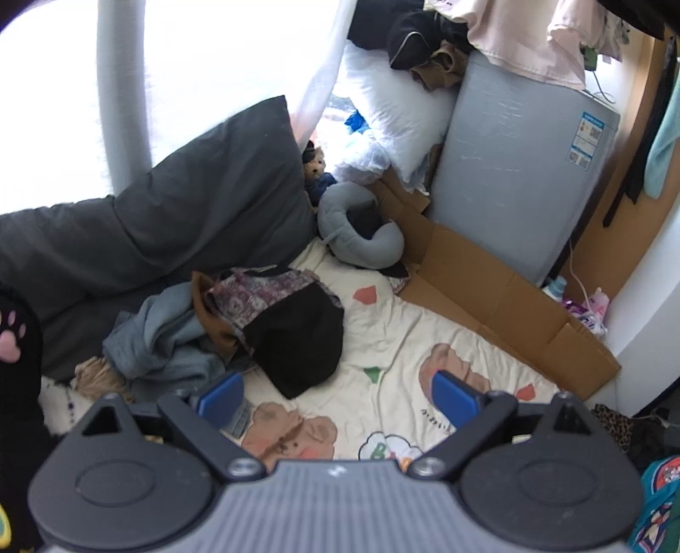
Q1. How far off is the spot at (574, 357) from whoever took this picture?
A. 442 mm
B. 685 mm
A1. B

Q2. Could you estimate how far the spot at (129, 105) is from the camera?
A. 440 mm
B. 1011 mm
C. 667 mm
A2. A

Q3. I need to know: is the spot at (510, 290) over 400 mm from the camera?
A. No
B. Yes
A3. B

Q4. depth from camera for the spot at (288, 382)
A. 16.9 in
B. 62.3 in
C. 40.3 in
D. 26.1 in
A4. D

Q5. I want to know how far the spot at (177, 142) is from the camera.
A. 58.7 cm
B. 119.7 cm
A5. A

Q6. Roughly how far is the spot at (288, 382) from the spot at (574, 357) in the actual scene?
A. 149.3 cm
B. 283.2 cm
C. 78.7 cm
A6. C

